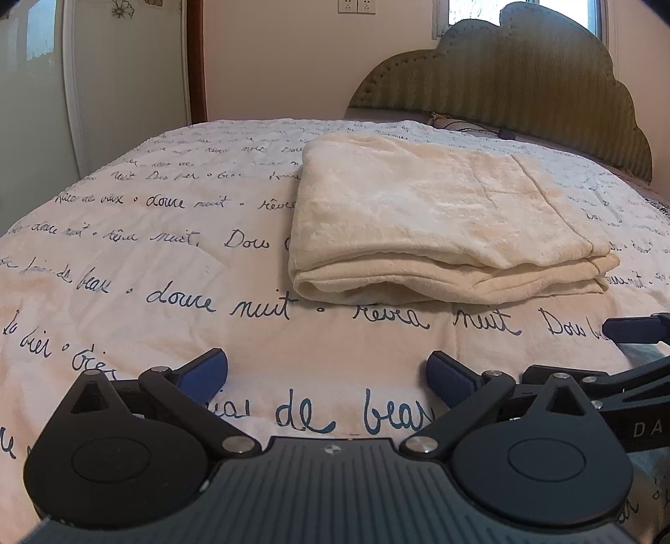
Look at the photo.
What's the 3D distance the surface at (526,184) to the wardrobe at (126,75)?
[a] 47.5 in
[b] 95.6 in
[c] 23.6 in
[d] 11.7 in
[a] 47.5 in
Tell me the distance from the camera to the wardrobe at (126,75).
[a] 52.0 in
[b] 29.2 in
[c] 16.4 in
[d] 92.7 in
[b] 29.2 in
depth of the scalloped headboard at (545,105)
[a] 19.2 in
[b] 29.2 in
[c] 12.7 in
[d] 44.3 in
[d] 44.3 in
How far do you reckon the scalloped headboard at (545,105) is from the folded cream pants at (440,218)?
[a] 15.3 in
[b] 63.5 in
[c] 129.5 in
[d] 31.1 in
[b] 63.5 in
